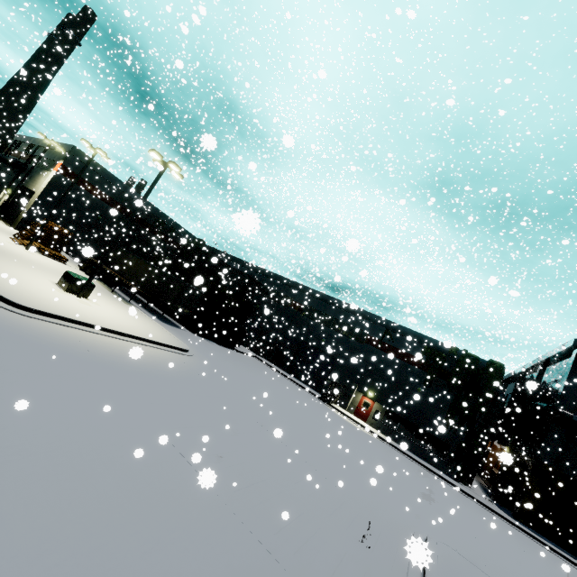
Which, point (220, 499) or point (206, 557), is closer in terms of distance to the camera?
point (206, 557)

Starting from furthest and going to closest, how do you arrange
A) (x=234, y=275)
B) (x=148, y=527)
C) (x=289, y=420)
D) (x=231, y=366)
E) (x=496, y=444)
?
(x=496, y=444) → (x=234, y=275) → (x=231, y=366) → (x=289, y=420) → (x=148, y=527)

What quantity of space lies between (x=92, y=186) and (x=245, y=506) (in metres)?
39.2

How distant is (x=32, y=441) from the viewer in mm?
5703

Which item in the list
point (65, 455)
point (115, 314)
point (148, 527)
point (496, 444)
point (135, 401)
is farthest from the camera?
point (496, 444)

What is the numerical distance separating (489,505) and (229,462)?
83.2 ft

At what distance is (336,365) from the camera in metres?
33.1

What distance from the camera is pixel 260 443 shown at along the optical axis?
1148 centimetres

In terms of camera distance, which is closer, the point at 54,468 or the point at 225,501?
the point at 54,468

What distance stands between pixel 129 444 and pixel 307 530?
16.9 feet

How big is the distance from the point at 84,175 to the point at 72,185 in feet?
40.0

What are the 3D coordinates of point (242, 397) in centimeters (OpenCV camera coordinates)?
(-262, 613, 1628)

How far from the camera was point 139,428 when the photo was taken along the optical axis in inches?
316

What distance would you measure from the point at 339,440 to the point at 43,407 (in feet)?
53.6

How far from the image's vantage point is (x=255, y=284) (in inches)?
1364

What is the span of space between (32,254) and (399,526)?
2899 cm

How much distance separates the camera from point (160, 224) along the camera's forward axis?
4259 cm

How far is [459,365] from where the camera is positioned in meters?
27.9

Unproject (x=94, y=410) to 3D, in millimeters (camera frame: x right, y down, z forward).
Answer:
(-5206, 3273, 7730)

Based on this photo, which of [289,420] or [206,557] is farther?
[289,420]

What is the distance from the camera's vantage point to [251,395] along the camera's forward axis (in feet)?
58.3

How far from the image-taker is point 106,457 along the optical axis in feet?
20.8

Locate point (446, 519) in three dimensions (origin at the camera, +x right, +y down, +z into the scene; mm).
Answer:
(8008, 11704, 14602)
